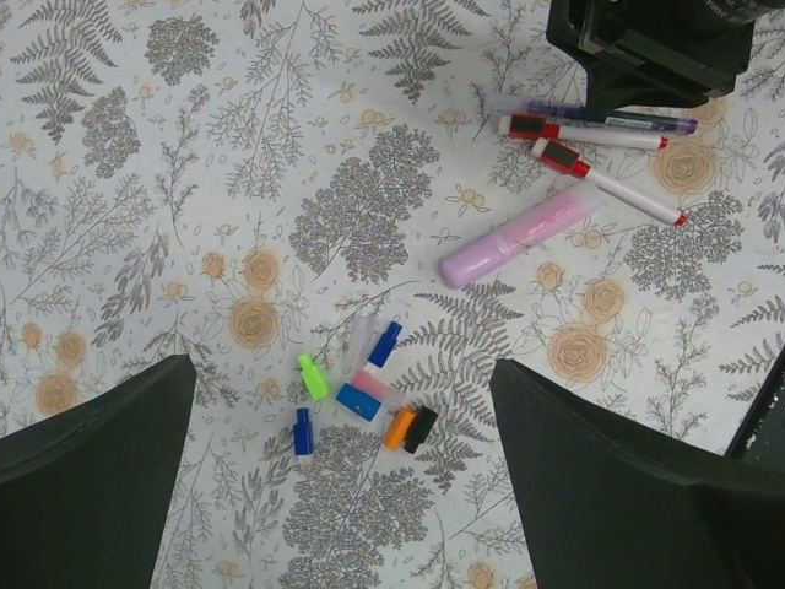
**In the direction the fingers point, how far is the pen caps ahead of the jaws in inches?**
4.2

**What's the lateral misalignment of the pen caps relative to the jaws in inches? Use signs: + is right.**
+0.3

